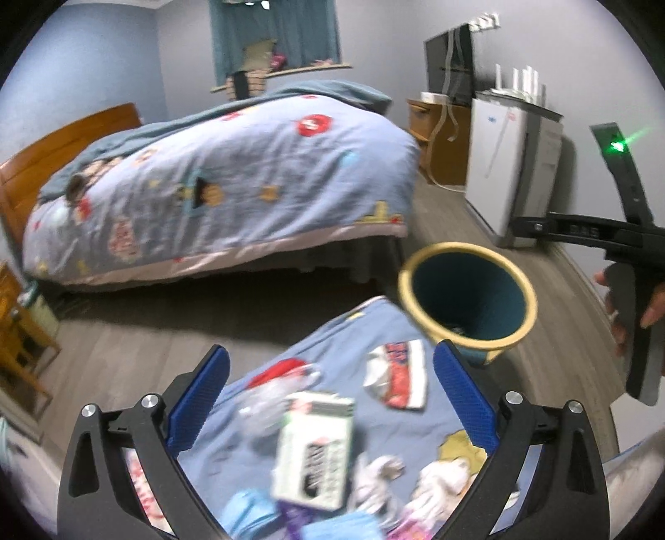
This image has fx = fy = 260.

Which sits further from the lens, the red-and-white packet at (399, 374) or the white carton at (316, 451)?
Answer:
the red-and-white packet
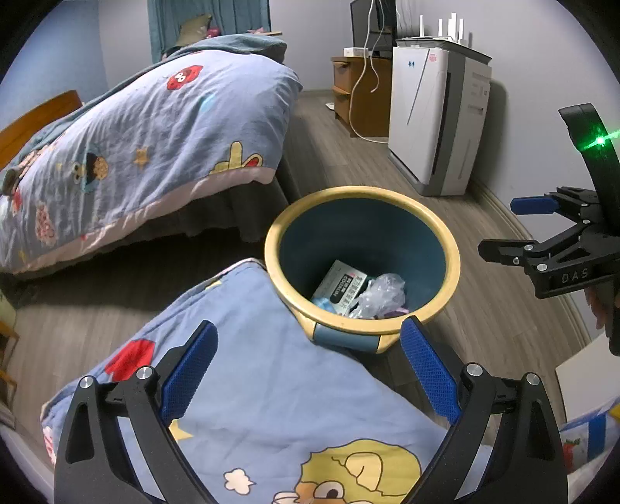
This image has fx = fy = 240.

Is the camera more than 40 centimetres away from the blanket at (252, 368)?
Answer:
no
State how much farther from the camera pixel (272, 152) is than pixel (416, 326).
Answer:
around 20.3 centimetres
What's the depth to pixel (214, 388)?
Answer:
around 21.0 centimetres
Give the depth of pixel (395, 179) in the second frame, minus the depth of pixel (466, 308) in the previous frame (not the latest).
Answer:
36.7 centimetres
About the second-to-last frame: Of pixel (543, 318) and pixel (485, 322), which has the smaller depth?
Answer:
pixel (485, 322)
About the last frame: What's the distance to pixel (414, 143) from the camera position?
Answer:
around 78.2 centimetres
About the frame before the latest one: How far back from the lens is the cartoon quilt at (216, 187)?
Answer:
around 52.3 centimetres
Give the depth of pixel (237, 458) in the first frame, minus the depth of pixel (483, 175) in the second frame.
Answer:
-49.7 centimetres
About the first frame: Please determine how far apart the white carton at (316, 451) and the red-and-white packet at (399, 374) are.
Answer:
around 14.9 centimetres
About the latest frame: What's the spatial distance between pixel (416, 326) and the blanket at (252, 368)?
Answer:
around 18.8 centimetres
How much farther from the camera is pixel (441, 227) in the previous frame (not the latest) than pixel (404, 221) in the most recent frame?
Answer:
65.0 centimetres
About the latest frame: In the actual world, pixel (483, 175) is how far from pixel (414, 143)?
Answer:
around 32.8 centimetres
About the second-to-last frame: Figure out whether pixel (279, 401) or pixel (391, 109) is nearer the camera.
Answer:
pixel (279, 401)
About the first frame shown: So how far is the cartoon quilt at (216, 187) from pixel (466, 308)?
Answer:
around 65.1 centimetres
